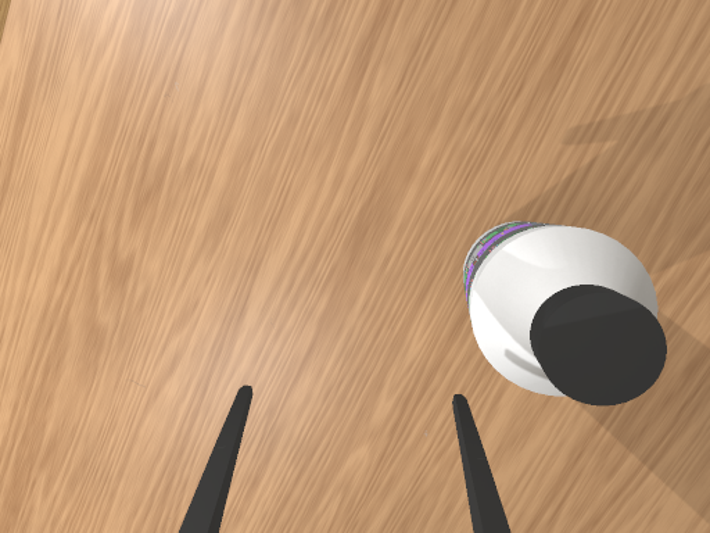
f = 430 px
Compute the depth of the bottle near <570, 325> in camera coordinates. About 11 cm.
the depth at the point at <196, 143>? About 28 cm.
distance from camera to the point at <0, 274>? About 32 cm.
